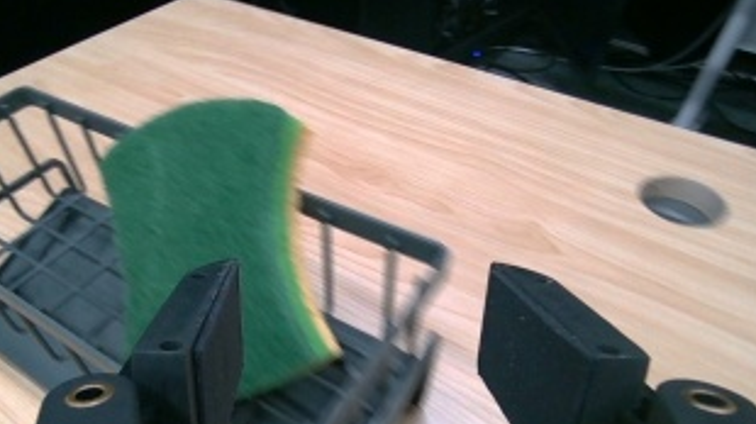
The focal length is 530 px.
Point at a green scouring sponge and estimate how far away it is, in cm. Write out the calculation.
Position in the image: (203, 193)
Edge pixels: (125, 265), (294, 237)
Apparent span = √((294 - 125)² + (265 - 237)²) = 171 px
Actual span ≈ 5.9 cm
Depth = focal length · actual span / apparent span = 530 · 5.9 / 171 = 18.3 cm
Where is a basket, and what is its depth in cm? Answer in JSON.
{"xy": [13, 254], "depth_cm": 27.6}
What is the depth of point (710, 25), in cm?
153.2
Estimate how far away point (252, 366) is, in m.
0.166
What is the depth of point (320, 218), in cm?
19.1
